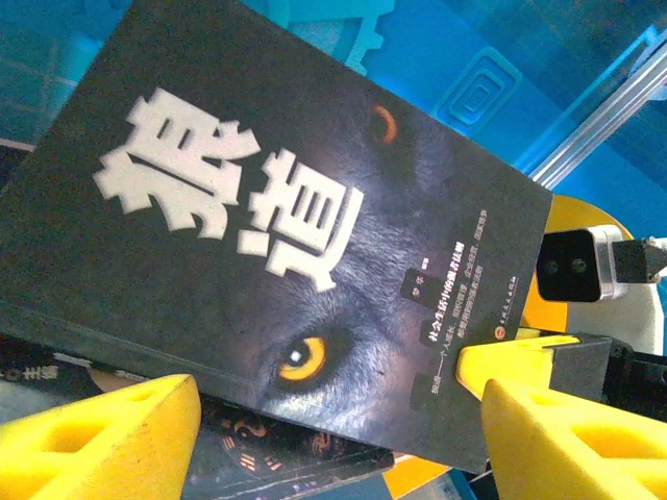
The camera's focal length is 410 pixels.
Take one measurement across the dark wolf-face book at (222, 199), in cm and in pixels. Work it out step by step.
True span ≈ 20.6 cm
Edge pixels: (41, 143), (526, 294)
Span in pixels = √((526 − 41)² + (294 − 143)²) = 508 px
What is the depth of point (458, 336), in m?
0.181
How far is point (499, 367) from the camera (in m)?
0.175
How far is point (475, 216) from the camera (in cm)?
19.2
